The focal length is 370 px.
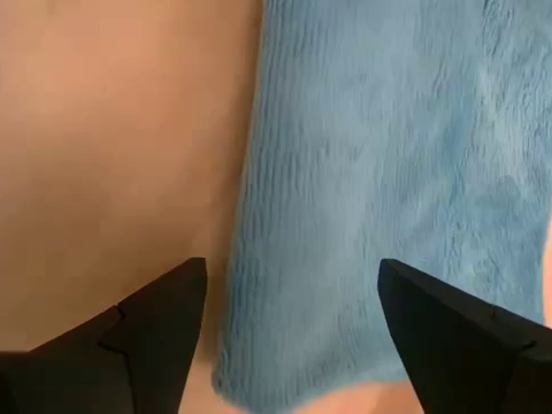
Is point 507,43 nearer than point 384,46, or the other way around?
point 384,46

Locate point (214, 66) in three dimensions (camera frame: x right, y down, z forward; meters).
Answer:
(-0.018, -0.040, 0.106)

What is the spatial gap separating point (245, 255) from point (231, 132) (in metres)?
0.037

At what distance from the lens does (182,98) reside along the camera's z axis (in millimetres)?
102

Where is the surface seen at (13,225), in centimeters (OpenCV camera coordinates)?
(-6.0, 0.4, 8.3)

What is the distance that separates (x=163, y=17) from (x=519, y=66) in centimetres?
18.0

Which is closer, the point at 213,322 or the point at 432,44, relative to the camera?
the point at 213,322

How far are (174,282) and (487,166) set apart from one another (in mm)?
161

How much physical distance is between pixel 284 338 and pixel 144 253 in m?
0.053

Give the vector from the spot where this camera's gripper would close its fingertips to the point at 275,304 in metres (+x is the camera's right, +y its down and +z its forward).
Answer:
(-0.008, 0.012, 0.009)

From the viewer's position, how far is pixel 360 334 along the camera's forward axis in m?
0.144

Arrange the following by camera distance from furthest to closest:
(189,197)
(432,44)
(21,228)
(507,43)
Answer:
1. (507,43)
2. (432,44)
3. (189,197)
4. (21,228)

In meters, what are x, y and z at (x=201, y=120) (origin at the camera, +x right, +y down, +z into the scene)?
(-0.021, -0.025, 0.105)

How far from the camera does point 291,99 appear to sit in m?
0.115

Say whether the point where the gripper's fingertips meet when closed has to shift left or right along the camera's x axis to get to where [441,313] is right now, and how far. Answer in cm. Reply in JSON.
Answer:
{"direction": "right", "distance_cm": 2.7}

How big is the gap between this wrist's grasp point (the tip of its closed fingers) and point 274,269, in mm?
11

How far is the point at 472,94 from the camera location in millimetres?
170

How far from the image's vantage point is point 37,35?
0.270 feet

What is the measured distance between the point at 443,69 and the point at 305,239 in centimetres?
9.8

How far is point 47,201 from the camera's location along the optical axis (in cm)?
8.6

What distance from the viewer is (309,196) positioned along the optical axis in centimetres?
12.2

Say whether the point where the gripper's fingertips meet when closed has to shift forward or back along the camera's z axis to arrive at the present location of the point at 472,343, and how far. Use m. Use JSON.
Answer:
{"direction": "back", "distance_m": 0.040}

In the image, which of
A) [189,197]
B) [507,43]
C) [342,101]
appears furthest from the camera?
[507,43]

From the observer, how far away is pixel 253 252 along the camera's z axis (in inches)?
4.43

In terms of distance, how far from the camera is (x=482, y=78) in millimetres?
174

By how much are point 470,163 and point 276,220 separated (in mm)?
110
